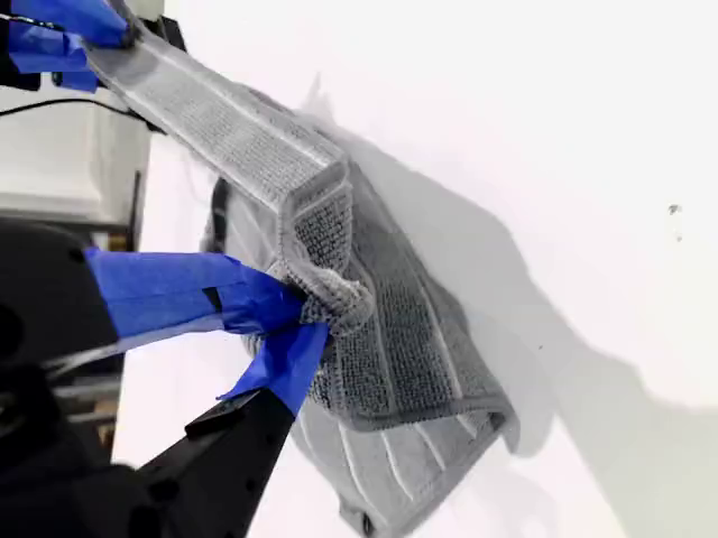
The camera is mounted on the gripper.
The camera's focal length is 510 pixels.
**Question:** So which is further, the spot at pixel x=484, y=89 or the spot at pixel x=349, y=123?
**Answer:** The spot at pixel x=349, y=123

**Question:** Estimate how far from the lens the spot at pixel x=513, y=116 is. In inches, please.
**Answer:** 7.9 in

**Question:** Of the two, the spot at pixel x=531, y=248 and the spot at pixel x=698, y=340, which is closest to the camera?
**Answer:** The spot at pixel x=698, y=340

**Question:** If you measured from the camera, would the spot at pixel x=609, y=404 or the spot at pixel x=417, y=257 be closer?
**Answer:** The spot at pixel x=609, y=404

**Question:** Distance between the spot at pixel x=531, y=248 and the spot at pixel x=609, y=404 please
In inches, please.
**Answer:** 2.4 in

